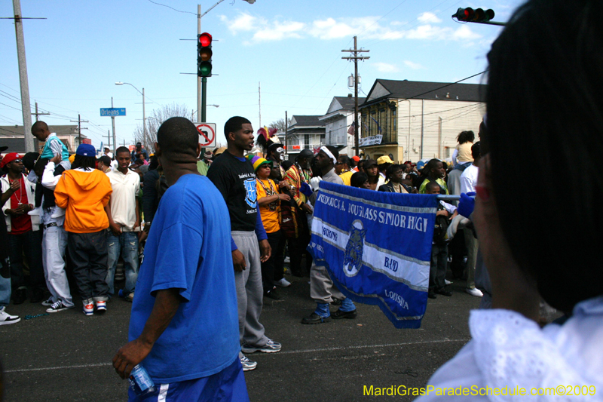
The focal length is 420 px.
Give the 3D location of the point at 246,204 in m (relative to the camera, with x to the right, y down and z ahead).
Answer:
(-0.55, 0.04, 4.23)

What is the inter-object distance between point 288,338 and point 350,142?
50471 mm

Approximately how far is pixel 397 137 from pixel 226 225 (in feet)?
141

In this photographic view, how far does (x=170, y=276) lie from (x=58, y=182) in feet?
16.2

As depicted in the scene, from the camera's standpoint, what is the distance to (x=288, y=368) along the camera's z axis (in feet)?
13.4

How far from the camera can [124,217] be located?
636cm

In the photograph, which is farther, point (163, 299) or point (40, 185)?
point (40, 185)

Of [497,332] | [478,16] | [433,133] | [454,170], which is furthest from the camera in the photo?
[433,133]

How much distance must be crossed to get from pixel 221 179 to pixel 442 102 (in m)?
43.3

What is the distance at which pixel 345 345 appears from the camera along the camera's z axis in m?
4.61

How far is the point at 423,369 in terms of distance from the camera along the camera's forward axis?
13.2ft

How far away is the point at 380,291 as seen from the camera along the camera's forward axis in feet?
10.6

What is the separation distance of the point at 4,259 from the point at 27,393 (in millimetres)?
2298

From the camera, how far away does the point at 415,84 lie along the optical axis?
153ft

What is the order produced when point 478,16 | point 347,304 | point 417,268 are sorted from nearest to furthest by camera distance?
point 417,268 < point 347,304 < point 478,16

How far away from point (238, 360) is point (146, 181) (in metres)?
3.97

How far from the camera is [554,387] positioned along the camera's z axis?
53cm

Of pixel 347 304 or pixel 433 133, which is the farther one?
pixel 433 133

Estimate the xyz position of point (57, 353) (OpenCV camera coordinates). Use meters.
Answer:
(-2.66, 1.66, 4.54)

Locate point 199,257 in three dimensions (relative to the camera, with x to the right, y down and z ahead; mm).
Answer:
(-493, 273, 2010)

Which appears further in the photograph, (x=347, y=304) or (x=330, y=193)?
(x=347, y=304)

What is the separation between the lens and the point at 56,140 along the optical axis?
6.52 meters

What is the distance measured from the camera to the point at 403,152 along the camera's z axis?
4384 centimetres
